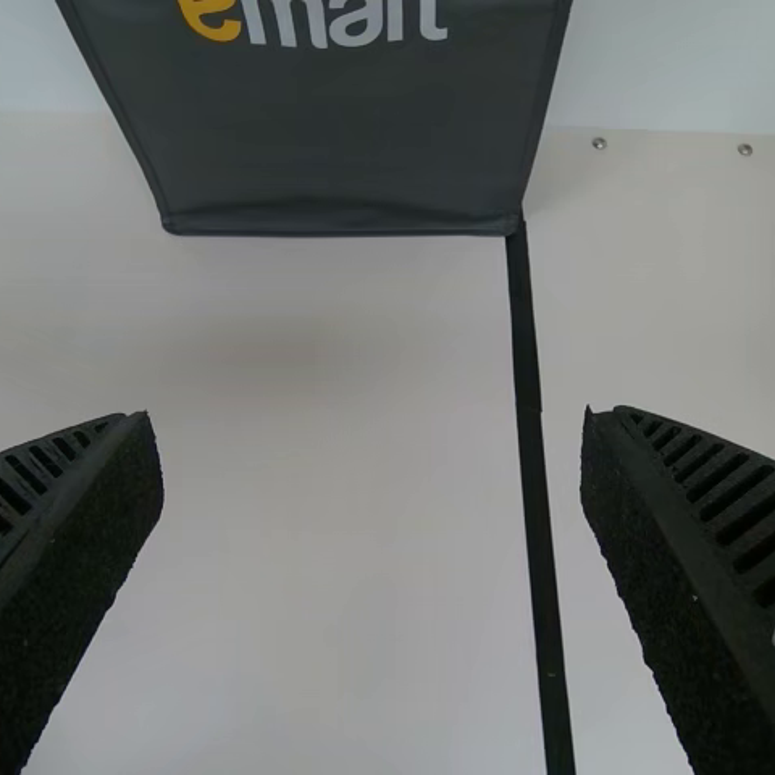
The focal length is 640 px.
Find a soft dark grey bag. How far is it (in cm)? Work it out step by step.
Location: (276, 117)
Endpoints: (117, 117), (543, 117)
Size in the image = 543 - 117 = 426 px
Real size ≈ 29.0 cm
Depth = focal length * real size / size in the image = 640 * 29.0 / 426 = 43.6 cm
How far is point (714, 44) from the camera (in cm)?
52.1
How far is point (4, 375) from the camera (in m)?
0.466
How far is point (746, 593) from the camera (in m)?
0.071
